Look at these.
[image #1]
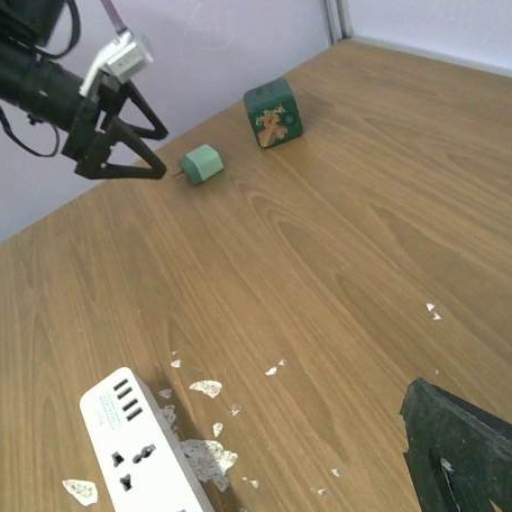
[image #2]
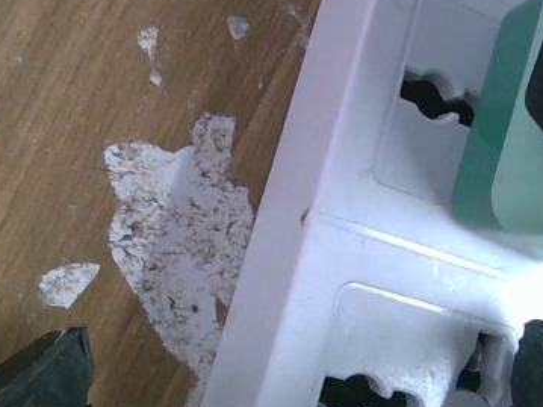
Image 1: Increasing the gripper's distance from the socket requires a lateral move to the right.
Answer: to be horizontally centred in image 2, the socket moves left.
